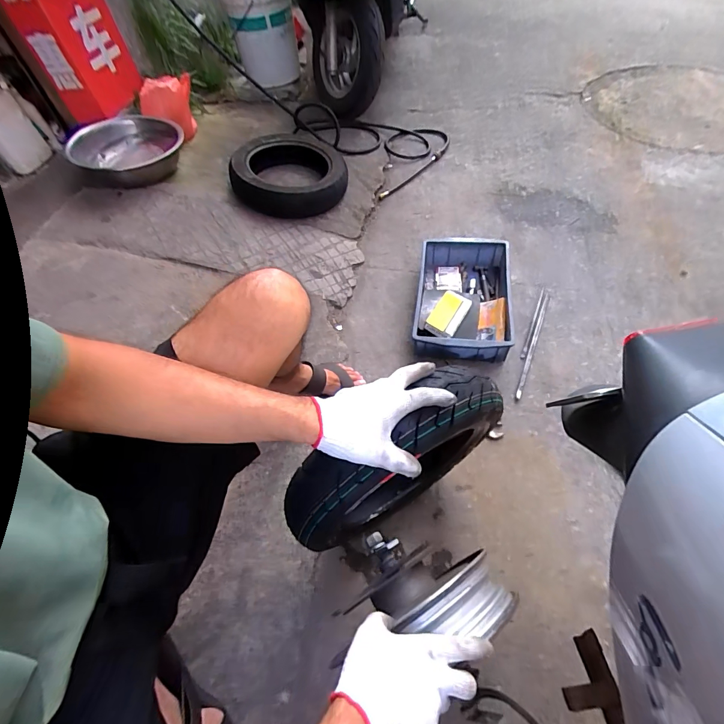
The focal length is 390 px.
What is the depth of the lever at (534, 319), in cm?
102.8
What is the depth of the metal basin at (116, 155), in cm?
134.5
